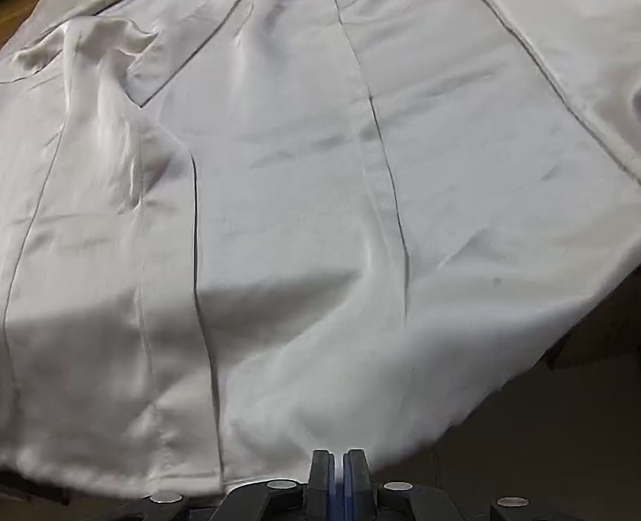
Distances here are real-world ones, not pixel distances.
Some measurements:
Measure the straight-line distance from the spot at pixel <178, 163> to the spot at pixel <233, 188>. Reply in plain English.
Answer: Straight-line distance, the spot at pixel <178, 163> to the spot at pixel <233, 188>: 5 cm.
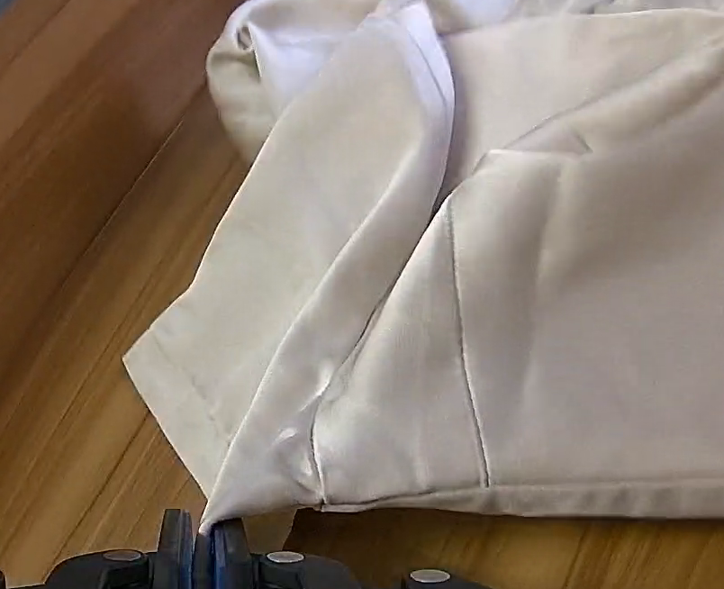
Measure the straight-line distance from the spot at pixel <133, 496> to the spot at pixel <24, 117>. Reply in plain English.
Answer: Straight-line distance, the spot at pixel <133, 496> to the spot at pixel <24, 117>: 20 cm.
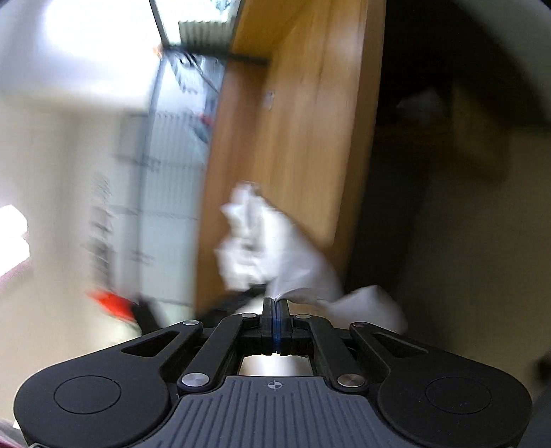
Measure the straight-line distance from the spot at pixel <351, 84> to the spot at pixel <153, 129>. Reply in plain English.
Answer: Straight-line distance, the spot at pixel <351, 84> to the spot at pixel <153, 129>: 69 cm.
